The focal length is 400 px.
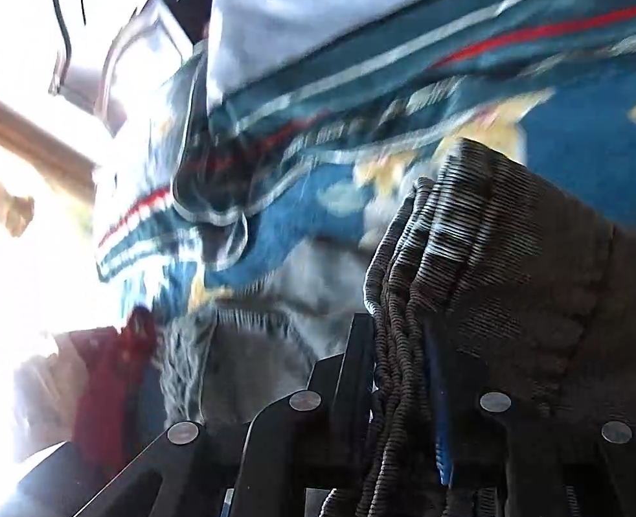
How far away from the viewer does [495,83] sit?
26.4cm

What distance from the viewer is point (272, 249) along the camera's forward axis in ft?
1.45

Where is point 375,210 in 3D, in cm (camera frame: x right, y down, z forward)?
(5.0, -4.2, 34.4)

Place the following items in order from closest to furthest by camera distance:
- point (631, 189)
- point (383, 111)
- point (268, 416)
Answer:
point (268, 416) → point (631, 189) → point (383, 111)

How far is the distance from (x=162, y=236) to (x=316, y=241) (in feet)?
1.40

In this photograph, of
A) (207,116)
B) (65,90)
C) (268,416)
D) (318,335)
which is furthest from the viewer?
(65,90)

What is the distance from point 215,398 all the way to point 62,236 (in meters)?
1.84

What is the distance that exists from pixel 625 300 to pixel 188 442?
0.15 meters

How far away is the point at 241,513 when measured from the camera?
0.05 meters

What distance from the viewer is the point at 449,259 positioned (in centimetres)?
11.6

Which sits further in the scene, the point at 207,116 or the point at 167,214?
the point at 167,214

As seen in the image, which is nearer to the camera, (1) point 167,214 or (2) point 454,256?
(2) point 454,256

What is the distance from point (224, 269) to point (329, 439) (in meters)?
0.45

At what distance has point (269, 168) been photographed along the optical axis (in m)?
0.48

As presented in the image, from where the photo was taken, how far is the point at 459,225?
0.378ft

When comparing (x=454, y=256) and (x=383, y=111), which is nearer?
(x=454, y=256)

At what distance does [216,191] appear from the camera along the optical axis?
20.17 inches

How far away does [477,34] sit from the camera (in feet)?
0.86

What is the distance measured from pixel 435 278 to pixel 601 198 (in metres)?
0.15

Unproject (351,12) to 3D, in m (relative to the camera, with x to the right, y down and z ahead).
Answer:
(0.024, -0.241, 0.340)

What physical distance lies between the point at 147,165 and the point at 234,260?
10.05 inches

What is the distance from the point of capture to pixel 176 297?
0.61m

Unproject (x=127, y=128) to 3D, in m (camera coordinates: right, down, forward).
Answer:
(-0.395, -0.246, 0.712)
